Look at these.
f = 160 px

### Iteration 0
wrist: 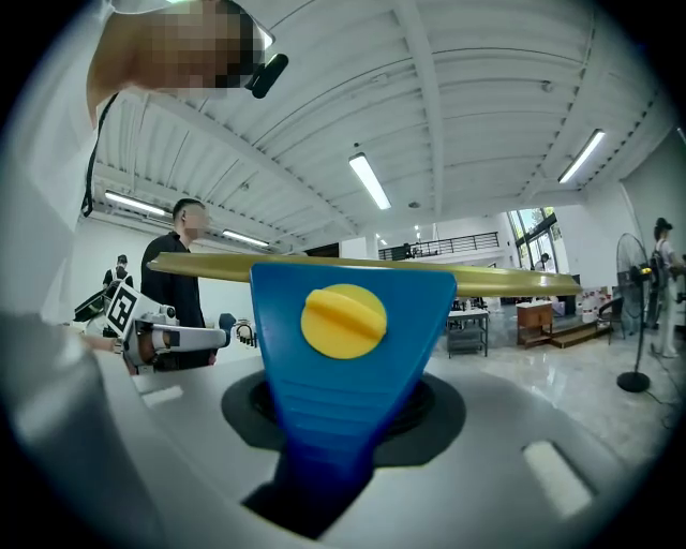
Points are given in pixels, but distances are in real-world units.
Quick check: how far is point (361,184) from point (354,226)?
About 149 centimetres, straight-line.

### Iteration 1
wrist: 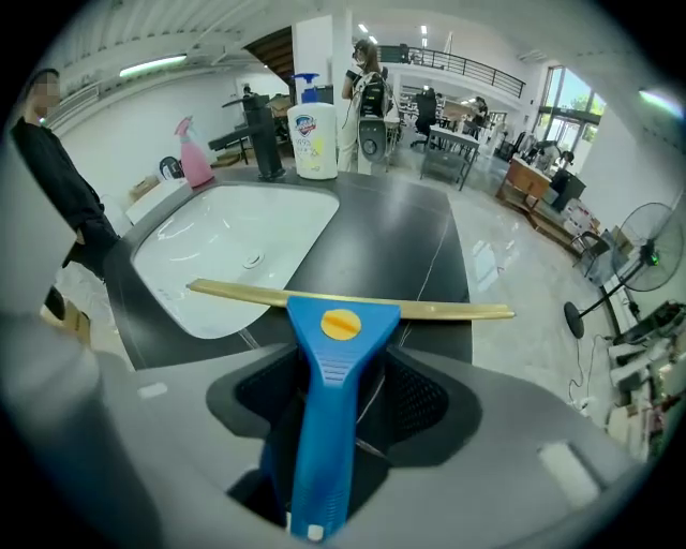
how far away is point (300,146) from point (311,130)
They're about 4 centimetres apart.
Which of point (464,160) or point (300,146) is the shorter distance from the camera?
Point (300,146) is closest.
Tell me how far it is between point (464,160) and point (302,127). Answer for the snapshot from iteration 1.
Somewhere around 290 centimetres.
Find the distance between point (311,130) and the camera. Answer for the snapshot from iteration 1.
Looks like 24 centimetres.
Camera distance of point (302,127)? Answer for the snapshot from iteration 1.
That's 23 centimetres.
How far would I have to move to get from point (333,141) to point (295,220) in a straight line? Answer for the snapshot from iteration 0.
Just about 227 centimetres.
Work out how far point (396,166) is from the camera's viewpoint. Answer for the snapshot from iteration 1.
It's about 244 centimetres away.
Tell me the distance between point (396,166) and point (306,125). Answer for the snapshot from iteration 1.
Best guess: 285 centimetres.
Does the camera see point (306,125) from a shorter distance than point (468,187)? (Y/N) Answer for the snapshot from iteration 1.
Y
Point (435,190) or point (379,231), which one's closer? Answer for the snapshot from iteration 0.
Point (435,190), it seems.
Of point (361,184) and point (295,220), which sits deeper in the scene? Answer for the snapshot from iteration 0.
Farther: point (295,220)
